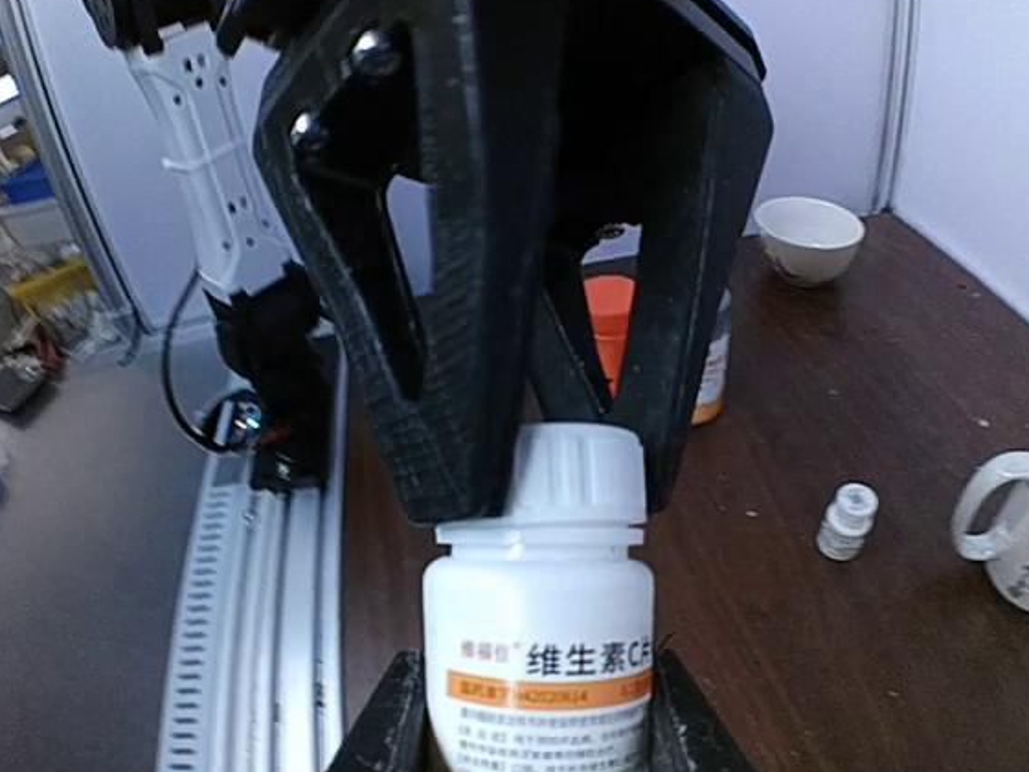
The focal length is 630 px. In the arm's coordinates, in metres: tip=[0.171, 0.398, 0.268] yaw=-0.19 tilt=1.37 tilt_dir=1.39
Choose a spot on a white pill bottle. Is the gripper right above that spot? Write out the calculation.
White pill bottle: at (544, 651)
Spot straight below the gripper: (544, 684)
Error right in the image ≈ 0.003 m
Error up in the image ≈ -0.010 m (measured in the arm's xy plane; from this camera angle, the point appears above the landing spot)
Image right, in the arm's axes = (cos(yaw), sin(yaw)) = (cos(-0.19), sin(-0.19)) = (0.982, -0.189)
Image up, in the arm's axes = (-sin(yaw), cos(yaw)) = (0.189, 0.982)
Move = error right × image right + error up × image up = 0.003 × (0.982, -0.189) + (-0.010) × (0.189, 0.982) = (0.001, -0.010) m
New position = tip + move = (0.171, 0.398) + (0.001, -0.010) = (0.172, 0.388) m
Distance to move = √(0.001² + (-0.010)²) = 0.010 m
Lined up (within 0.02 m)? 0.010 < 0.02, so yes
